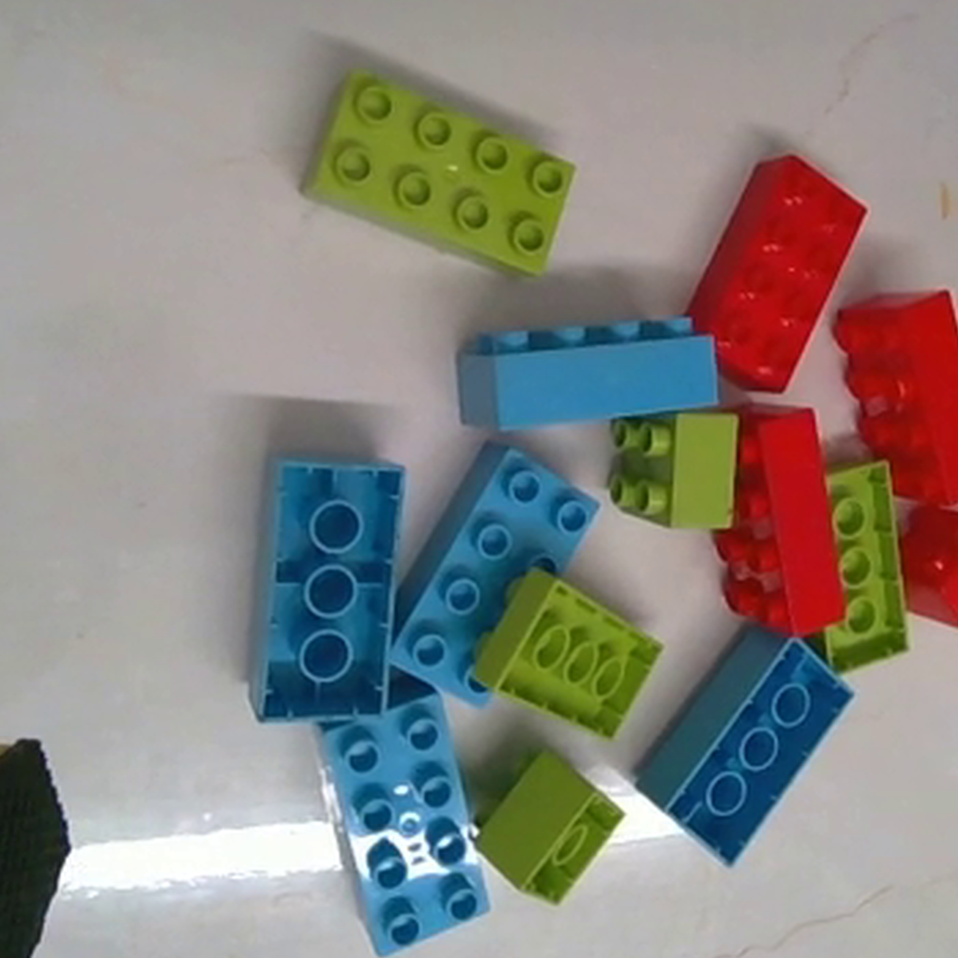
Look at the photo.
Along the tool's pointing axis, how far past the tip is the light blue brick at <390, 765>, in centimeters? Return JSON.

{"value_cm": 13.7}

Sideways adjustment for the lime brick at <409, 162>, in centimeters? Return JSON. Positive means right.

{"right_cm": -4.2}

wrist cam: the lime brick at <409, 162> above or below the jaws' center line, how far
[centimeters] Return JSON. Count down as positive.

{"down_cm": -0.8}

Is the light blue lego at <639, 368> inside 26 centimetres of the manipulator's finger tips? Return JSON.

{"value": true}

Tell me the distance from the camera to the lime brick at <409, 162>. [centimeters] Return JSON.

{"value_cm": 26.9}

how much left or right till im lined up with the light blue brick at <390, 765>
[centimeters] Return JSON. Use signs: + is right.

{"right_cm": -4.7}

